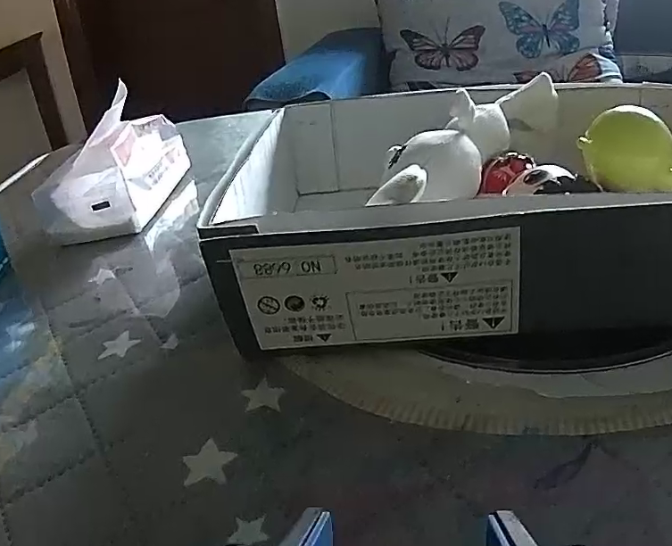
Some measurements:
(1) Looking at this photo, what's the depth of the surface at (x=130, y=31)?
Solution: approx. 241.0 centimeters
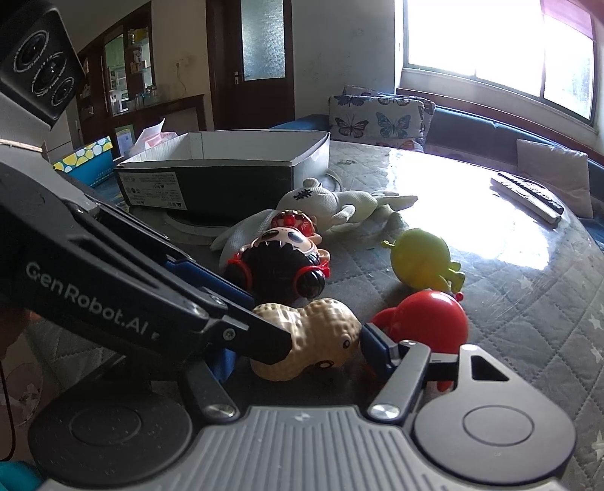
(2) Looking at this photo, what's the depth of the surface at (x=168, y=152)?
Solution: approx. 43.4 centimeters
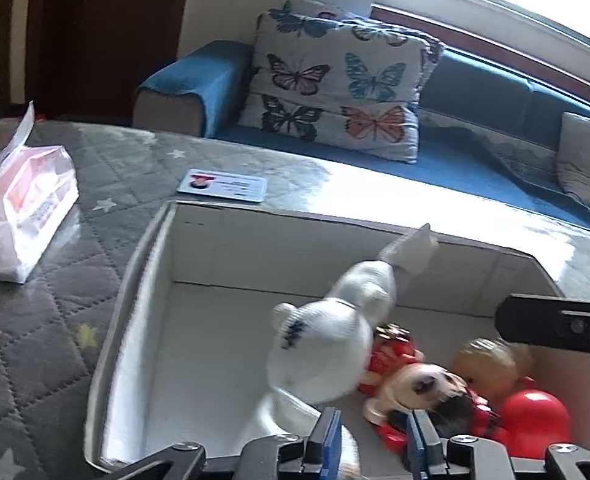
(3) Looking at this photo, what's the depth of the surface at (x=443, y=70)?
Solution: approx. 166.7 centimeters
